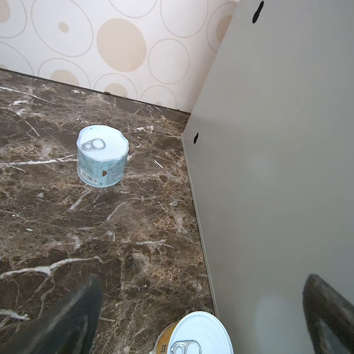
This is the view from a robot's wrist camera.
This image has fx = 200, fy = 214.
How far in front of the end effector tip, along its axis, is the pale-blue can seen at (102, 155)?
0.225 metres
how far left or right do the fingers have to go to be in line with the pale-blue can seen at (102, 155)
Left by 0.144 metres
